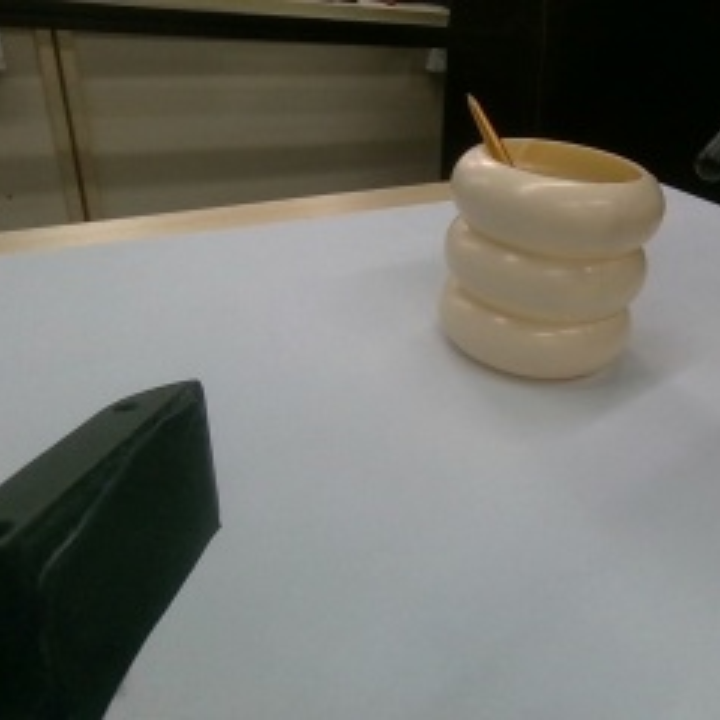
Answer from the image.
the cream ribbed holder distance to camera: 0.28 metres
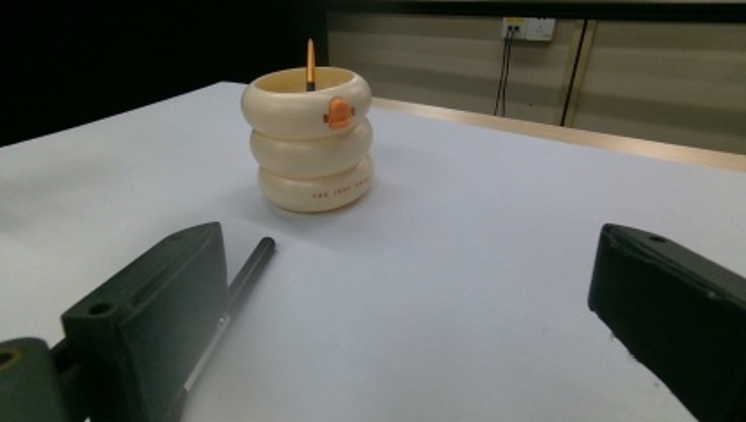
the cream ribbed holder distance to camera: 0.27 metres
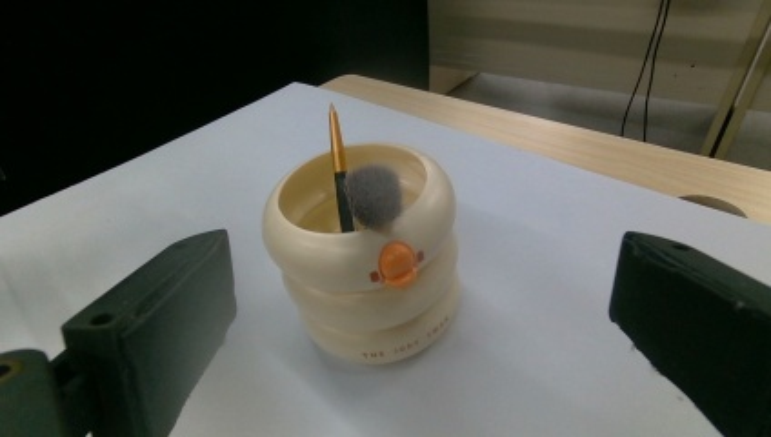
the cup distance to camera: 0.20 metres
